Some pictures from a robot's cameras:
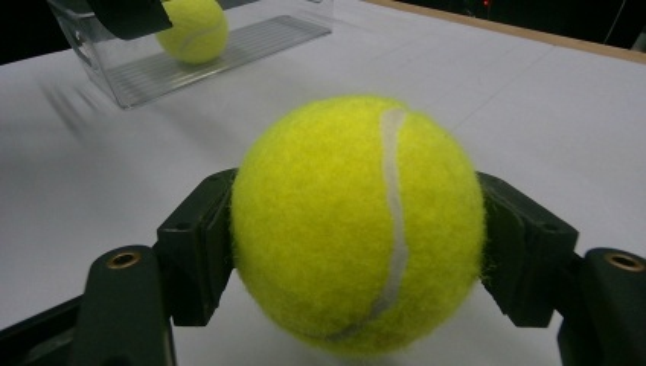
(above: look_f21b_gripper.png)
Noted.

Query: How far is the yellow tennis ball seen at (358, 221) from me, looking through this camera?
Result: The image puts the yellow tennis ball seen at (358, 221) at a depth of 2.1 inches.
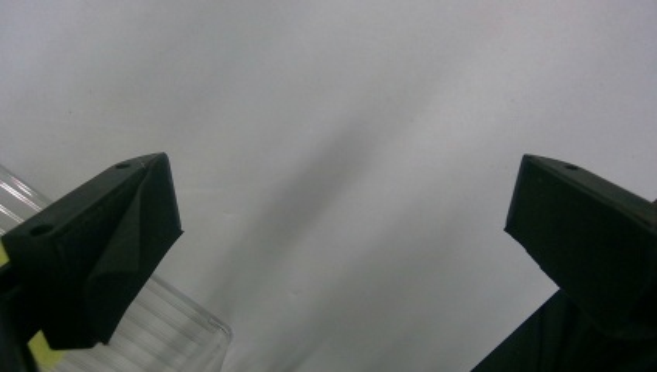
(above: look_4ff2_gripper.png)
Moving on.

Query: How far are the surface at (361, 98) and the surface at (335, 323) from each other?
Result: A straight line from the surface at (361, 98) to the surface at (335, 323) would be 4.8 inches long.
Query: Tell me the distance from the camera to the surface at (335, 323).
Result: The surface at (335, 323) lies at roughly 7.4 inches from the camera.
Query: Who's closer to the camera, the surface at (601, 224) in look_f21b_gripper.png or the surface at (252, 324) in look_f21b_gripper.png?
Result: For the surface at (601, 224) in look_f21b_gripper.png versus the surface at (252, 324) in look_f21b_gripper.png, closer to the camera is the surface at (252, 324) in look_f21b_gripper.png.
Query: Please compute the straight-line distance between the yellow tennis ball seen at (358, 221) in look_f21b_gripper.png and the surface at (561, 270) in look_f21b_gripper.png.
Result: The estimated distance from the surface at (561, 270) in look_f21b_gripper.png to the yellow tennis ball seen at (358, 221) in look_f21b_gripper.png is 1.6 inches.
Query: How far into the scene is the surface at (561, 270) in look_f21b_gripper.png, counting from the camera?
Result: The camera sees the surface at (561, 270) in look_f21b_gripper.png at a depth of 2.4 inches.
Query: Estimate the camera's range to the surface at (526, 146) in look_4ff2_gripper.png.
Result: The surface at (526, 146) in look_4ff2_gripper.png has a depth from the camera of 6.9 inches.
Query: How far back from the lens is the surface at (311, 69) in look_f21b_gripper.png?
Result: The depth of the surface at (311, 69) in look_f21b_gripper.png is 12.4 inches.
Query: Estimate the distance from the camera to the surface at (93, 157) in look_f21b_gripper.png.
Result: The range from the camera to the surface at (93, 157) in look_f21b_gripper.png is 8.7 inches.
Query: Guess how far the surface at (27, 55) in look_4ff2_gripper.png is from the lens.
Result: The surface at (27, 55) in look_4ff2_gripper.png has a depth from the camera of 5.9 inches.
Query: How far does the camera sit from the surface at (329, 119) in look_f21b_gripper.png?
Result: The image puts the surface at (329, 119) in look_f21b_gripper.png at a depth of 2.4 inches.
